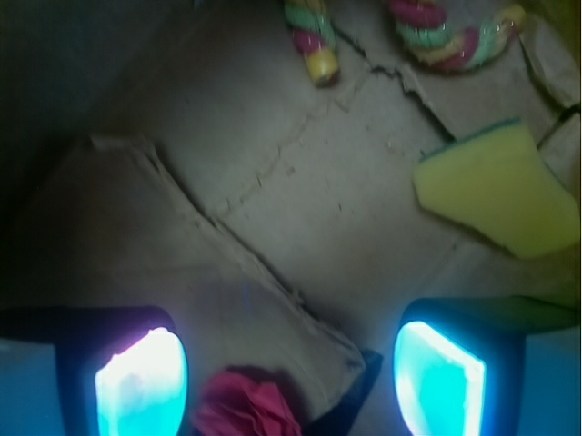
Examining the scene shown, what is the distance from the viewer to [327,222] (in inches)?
5.47

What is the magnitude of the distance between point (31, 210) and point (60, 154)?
0.026m

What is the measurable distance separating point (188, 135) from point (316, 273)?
8.5 cm

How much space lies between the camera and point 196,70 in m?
0.127

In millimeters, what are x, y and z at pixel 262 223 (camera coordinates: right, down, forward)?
(-6, 1, 138)

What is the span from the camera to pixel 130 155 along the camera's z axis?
119mm

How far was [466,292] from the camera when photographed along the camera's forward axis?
0.451ft

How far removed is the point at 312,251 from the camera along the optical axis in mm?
139

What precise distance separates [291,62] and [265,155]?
4.3 centimetres

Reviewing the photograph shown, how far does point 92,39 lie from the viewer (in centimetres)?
10.3

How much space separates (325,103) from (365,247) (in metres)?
0.069

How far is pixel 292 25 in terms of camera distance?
0.121m

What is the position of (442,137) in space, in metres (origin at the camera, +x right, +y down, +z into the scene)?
(0.078, -0.039, 0.137)

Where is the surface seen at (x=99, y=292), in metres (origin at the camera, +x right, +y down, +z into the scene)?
(-0.078, 0.031, 0.129)

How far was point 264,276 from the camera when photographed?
137mm

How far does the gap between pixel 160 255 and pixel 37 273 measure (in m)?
0.055

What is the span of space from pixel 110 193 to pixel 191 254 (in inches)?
1.66

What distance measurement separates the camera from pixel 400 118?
137mm
